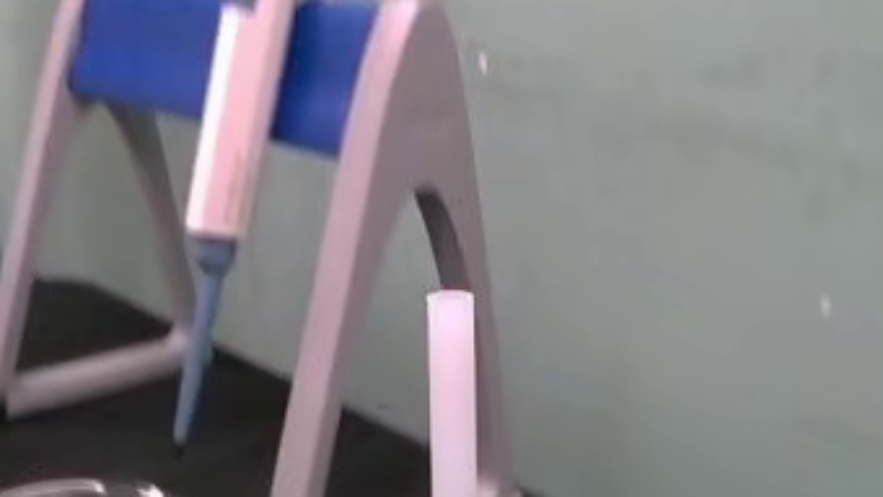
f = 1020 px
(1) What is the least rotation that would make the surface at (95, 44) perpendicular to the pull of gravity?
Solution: around 75 deg
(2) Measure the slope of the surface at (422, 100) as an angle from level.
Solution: around 90 deg
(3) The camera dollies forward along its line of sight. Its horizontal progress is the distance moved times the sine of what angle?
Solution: around 73 deg
